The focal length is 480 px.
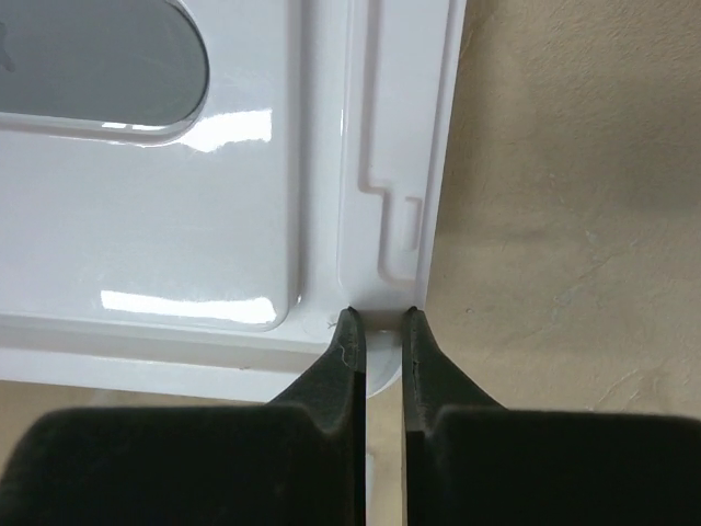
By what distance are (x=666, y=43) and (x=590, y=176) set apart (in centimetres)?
4.3

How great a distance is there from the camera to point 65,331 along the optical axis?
178mm

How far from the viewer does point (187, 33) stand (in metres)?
0.140

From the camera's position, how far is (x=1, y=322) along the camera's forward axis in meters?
0.181

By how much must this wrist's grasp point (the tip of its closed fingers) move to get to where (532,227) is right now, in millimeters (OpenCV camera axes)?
(53, -30, 14)

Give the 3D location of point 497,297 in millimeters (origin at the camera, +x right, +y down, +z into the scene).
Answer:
(57, 13, 180)

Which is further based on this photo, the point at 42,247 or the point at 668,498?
the point at 42,247

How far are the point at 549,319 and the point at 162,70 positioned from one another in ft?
0.525

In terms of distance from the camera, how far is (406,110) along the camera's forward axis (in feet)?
0.394

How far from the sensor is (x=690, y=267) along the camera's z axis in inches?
6.42

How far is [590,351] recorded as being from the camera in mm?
188

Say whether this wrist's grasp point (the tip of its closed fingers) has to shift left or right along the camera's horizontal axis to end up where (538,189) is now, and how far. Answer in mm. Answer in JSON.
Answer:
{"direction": "right", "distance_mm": 52}

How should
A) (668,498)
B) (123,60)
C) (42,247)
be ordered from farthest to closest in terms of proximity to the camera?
(42,247), (123,60), (668,498)

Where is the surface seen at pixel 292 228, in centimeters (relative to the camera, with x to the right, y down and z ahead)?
(-1.8, -1.1, 15.9)

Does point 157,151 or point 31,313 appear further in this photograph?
point 31,313

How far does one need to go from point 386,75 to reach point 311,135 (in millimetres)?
37

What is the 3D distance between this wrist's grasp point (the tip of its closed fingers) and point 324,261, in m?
0.029

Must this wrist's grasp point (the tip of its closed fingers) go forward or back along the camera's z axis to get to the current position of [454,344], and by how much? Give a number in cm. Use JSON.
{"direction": "forward", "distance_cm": 4.6}

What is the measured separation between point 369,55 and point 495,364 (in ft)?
0.450

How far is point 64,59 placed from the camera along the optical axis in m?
0.148

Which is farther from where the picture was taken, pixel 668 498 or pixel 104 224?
pixel 104 224

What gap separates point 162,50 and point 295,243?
0.224ft

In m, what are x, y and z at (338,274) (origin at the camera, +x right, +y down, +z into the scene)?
(-0.003, 0.003, 0.139)

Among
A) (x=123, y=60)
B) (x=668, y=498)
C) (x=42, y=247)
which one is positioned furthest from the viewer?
(x=42, y=247)

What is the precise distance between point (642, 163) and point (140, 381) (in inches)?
7.25

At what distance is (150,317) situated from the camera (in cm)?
17.4

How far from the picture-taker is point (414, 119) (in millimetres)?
121
